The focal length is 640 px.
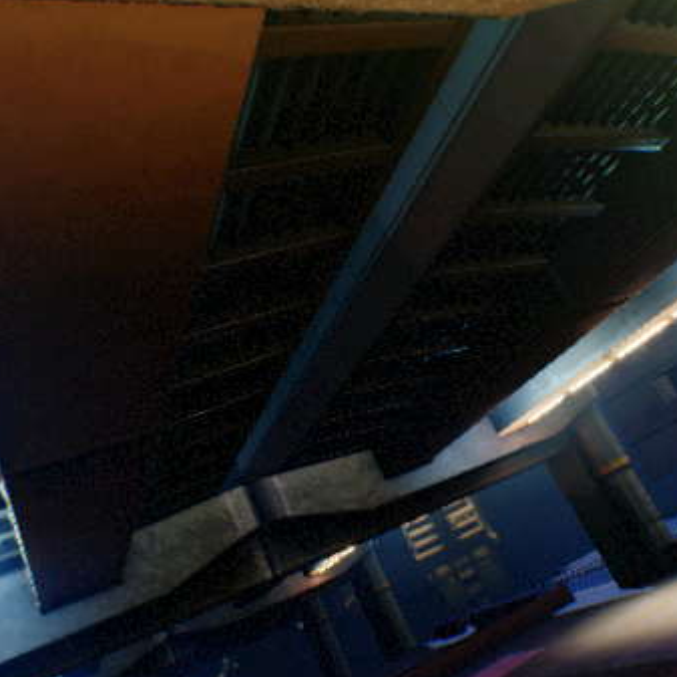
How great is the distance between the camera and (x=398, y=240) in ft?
42.3

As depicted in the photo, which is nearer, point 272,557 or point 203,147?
point 203,147

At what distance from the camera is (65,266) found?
543 cm

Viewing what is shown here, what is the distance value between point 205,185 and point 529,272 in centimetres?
1081

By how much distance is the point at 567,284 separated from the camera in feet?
45.4

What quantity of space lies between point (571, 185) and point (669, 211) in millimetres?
1812

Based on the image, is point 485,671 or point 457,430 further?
point 485,671

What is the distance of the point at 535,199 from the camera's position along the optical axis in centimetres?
1226

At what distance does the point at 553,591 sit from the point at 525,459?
8822 mm

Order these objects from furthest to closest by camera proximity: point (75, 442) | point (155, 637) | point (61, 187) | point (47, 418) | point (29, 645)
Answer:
1. point (155, 637)
2. point (29, 645)
3. point (75, 442)
4. point (47, 418)
5. point (61, 187)

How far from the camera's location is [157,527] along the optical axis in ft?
61.4

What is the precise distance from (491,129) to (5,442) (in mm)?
8208

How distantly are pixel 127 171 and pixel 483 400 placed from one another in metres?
14.4

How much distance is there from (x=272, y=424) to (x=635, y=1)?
15112 mm

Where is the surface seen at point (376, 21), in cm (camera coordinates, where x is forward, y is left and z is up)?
(688, -40, 320)

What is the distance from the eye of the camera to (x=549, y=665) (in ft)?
63.6

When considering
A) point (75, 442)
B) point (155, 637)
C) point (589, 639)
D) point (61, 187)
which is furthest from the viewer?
point (155, 637)

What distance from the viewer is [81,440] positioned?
27.9 ft

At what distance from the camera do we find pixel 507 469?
25.8 meters

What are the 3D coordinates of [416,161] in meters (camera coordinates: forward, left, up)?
(11.92, -1.43, 3.13)

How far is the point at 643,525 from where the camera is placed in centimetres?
2545

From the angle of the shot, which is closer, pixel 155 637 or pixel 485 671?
pixel 485 671

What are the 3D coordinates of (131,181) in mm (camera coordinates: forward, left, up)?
(4954, 1536, 1140)
